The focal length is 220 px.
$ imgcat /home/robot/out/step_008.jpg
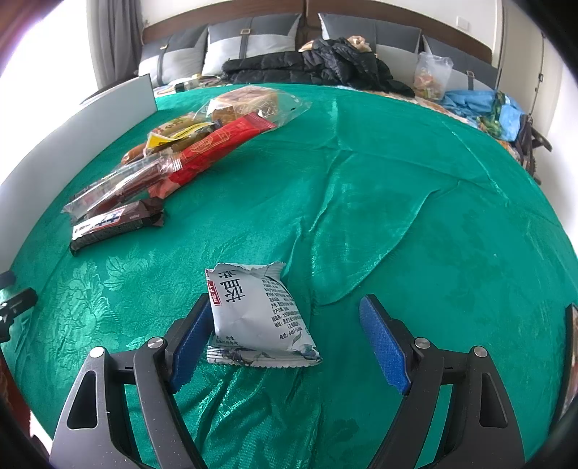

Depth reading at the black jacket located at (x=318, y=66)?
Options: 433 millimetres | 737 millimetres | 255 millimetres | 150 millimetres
737 millimetres

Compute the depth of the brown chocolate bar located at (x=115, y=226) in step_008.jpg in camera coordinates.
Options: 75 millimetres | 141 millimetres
141 millimetres

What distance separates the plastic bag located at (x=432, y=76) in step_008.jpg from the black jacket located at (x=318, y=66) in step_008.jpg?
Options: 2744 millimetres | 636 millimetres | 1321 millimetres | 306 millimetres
636 millimetres

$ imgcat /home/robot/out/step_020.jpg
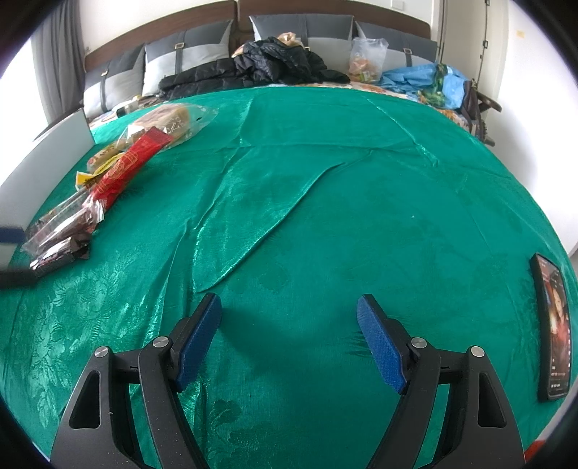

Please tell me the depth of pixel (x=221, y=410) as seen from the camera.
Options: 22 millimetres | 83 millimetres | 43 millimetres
83 millimetres

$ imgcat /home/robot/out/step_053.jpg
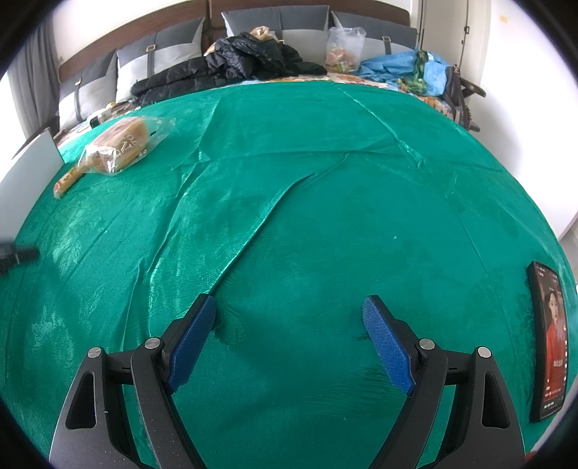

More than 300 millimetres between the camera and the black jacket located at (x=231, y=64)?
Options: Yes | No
Yes

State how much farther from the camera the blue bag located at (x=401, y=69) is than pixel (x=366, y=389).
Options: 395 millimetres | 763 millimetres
763 millimetres

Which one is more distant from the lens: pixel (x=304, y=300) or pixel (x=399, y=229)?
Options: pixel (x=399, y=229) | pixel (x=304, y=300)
pixel (x=399, y=229)

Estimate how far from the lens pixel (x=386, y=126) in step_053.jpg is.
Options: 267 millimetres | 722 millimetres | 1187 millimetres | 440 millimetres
267 millimetres

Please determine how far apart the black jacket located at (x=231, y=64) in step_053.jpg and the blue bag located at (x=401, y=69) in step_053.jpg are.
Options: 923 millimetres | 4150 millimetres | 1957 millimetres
923 millimetres

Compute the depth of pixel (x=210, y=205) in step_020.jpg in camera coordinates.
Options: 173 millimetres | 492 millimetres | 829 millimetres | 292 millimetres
173 millimetres

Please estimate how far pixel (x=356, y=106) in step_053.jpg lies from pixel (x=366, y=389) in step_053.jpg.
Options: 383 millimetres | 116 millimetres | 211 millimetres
383 millimetres

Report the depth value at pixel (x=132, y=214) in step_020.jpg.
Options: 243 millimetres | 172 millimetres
172 millimetres

